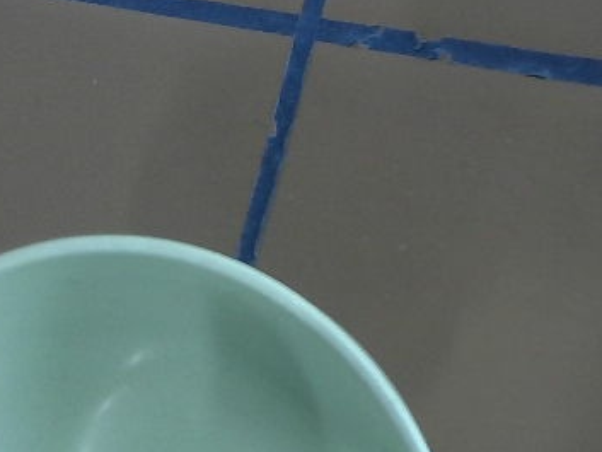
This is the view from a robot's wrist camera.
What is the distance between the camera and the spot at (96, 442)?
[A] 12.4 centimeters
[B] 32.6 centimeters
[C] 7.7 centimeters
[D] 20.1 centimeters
D
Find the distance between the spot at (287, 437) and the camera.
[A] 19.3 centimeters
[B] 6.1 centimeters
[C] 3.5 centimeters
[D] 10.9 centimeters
A
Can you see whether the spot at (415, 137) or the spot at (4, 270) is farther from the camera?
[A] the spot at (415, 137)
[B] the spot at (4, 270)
A
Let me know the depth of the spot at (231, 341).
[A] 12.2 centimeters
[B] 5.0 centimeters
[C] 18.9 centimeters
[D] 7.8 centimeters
C
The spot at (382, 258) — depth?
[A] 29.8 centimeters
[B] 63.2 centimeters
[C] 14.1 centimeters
A
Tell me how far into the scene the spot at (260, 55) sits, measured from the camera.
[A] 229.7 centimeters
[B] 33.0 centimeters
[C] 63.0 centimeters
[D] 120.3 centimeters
B
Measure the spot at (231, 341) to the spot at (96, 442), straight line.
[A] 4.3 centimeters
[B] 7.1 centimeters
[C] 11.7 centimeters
A
